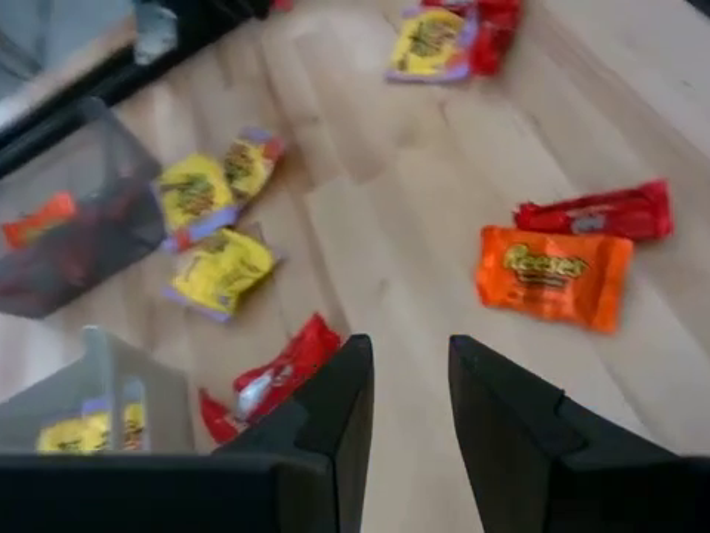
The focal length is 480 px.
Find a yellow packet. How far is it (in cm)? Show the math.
Location: (231, 264)
Edges: (193, 305), (252, 238)
Span in the image = √((252 − 193)² + (305 − 238)²) = 89 px
Actual span ≈ 7.0 cm
Depth = focal length × actual span ÷ span in the image = 480 × 7.0 ÷ 89 = 37.8 cm
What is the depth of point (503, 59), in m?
0.381
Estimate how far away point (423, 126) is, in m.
0.382
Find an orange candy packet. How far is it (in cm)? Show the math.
Location: (549, 274)
Edges: (481, 256), (621, 287)
Span in the image = √((621 − 481)² + (287 − 256)²) = 143 px
Actual span ≈ 8.1 cm
Depth = focal length × actual span ÷ span in the image = 480 × 8.1 ÷ 143 = 27.2 cm
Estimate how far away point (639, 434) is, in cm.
24.6
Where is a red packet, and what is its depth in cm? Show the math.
Location: (621, 213)
Edges: (538, 230), (669, 207)
Span in the image = √((669 − 538)² + (230 − 207)²) = 133 px
Actual span ≈ 7.3 cm
Depth = focal length × actual span ÷ span in the image = 480 × 7.3 ÷ 133 = 26.3 cm
